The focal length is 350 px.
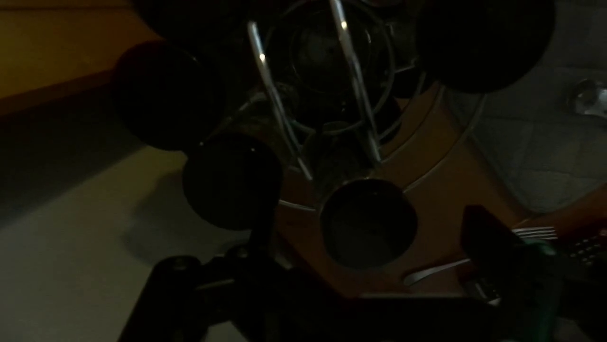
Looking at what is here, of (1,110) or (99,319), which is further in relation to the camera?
(99,319)

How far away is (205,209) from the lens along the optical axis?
0.164 meters

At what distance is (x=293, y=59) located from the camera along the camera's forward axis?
0.313 m

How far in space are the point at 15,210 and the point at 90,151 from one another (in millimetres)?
92

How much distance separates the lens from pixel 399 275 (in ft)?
1.480

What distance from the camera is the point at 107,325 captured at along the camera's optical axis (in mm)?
238

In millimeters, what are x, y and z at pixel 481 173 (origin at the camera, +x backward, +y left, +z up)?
(-385, -195, 0)

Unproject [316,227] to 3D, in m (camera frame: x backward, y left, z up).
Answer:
(-0.432, -0.014, -0.068)

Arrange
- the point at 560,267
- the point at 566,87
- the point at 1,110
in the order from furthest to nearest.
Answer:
1. the point at 566,87
2. the point at 1,110
3. the point at 560,267

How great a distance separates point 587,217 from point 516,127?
0.143 m

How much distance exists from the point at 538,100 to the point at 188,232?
1.221ft

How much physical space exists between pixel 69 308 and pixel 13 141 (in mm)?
130

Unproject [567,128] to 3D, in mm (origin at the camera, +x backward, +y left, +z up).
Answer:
(-351, -264, 45)

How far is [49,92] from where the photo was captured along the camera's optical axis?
182mm

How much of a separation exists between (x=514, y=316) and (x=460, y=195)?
13.63 inches

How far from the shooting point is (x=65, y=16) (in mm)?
216

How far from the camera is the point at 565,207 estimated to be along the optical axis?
1.270ft

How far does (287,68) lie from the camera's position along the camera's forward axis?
31.0 centimetres

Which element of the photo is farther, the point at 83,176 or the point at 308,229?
the point at 308,229

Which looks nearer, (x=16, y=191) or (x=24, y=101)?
(x=24, y=101)

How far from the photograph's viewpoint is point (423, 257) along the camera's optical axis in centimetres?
43.7

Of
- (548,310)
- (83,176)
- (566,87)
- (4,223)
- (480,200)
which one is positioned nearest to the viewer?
(548,310)

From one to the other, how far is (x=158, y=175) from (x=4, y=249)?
0.526ft
